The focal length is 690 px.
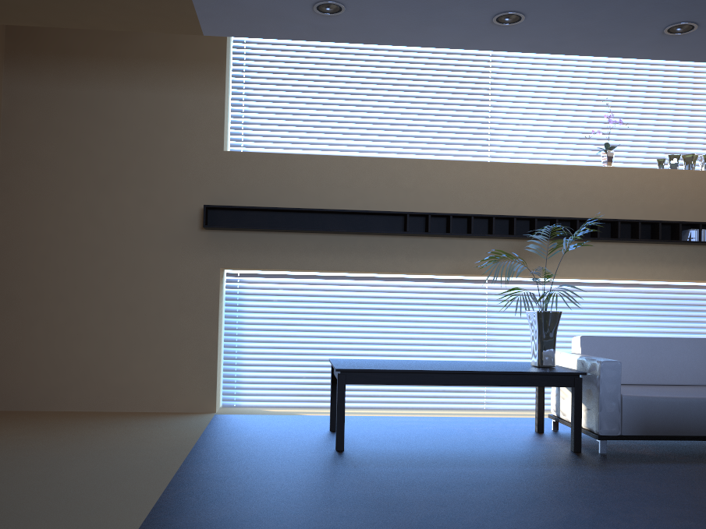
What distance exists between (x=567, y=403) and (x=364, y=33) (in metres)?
3.38

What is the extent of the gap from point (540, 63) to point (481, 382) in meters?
3.92

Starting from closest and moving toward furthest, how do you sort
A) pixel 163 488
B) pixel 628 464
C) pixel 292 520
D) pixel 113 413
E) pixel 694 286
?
1. pixel 292 520
2. pixel 163 488
3. pixel 628 464
4. pixel 113 413
5. pixel 694 286

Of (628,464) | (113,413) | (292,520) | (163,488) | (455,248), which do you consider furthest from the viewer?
(455,248)

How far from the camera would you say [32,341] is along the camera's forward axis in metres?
6.48

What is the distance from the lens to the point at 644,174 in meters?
7.11

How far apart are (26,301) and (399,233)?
3.58 m

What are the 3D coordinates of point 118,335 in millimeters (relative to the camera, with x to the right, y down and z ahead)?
(-2237, 677, 6557)

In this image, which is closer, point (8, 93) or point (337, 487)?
point (337, 487)

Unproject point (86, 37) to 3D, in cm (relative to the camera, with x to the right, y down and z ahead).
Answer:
(-256, -219, 668)

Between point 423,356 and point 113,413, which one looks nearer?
point 113,413

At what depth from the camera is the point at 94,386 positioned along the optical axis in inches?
256

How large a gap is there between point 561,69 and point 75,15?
4.94 m

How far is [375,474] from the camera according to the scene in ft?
14.4

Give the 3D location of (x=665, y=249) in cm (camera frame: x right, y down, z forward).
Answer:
(319, -15, 709)

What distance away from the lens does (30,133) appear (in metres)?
6.58

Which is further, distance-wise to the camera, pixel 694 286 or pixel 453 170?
pixel 694 286

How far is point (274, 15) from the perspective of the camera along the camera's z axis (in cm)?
473

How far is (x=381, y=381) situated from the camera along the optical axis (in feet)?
16.7

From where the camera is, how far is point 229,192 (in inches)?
265

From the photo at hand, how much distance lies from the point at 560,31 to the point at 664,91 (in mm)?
3283

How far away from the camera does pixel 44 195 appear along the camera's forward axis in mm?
6566

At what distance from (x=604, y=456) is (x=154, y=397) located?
13.2 feet
